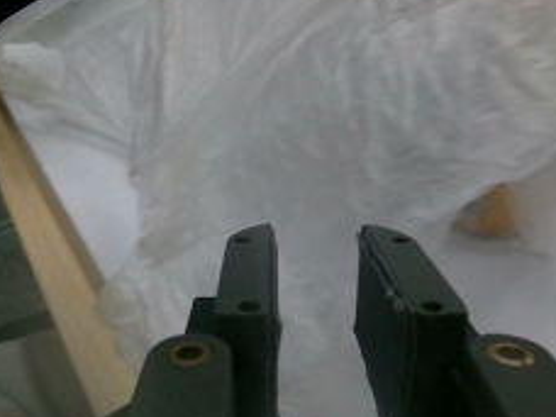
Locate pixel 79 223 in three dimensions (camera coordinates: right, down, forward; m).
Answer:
(-0.108, 0.008, 0.286)

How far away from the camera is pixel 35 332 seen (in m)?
0.40

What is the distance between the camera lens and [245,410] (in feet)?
0.25

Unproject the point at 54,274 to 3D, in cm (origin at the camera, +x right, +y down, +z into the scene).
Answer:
(-11.8, 3.5, 27.6)

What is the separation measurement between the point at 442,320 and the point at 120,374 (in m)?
0.18

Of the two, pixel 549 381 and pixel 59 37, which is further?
pixel 59 37

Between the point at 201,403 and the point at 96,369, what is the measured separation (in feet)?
0.60

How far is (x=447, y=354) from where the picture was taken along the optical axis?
0.07 metres

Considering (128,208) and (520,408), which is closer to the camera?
(520,408)

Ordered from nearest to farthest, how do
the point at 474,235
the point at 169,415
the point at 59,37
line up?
the point at 169,415
the point at 474,235
the point at 59,37

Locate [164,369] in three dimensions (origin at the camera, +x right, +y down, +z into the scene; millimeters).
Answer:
(-14, 20, 65)

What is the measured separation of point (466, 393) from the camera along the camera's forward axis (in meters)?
0.07

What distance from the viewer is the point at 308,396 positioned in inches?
7.70

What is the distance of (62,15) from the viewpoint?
40.6 centimetres

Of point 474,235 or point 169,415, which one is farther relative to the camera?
point 474,235

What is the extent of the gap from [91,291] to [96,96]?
0.17 metres

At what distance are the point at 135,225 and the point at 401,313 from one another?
22.5 cm

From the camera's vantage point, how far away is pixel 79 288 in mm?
263

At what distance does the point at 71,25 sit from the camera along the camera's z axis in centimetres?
40.5

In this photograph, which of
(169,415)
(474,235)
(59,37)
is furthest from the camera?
(59,37)

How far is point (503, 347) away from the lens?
0.07m

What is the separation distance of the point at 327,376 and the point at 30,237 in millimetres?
197
